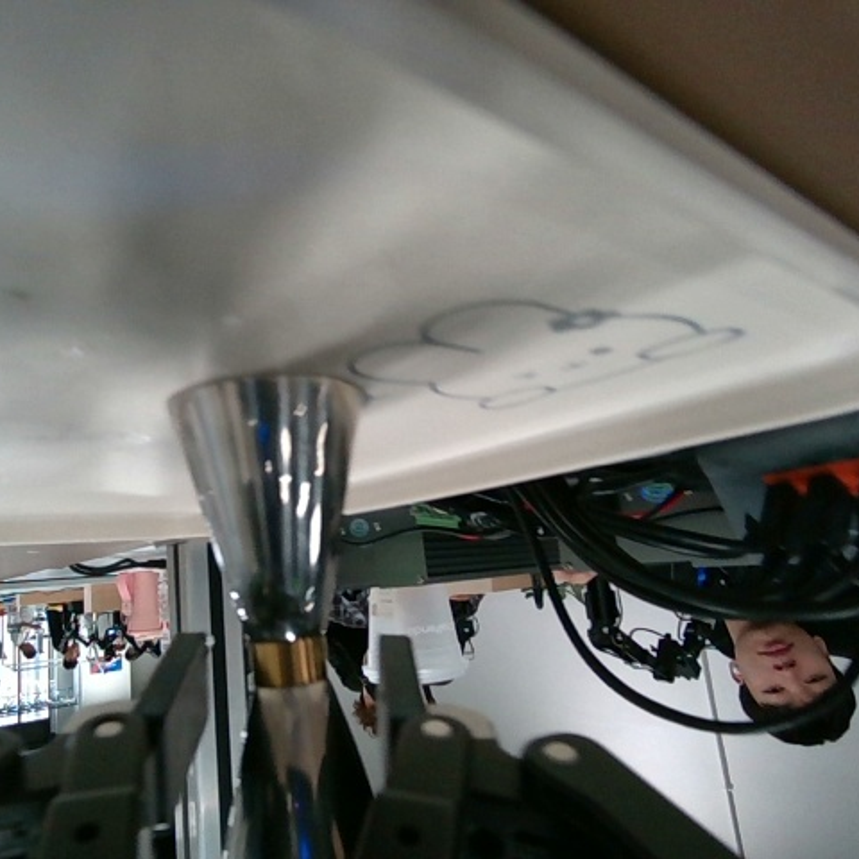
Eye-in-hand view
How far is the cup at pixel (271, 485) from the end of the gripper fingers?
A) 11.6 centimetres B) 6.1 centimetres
B
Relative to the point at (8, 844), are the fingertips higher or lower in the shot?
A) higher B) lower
A
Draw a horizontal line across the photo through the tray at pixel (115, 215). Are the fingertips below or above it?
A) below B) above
A
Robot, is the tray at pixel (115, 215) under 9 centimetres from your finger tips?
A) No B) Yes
A
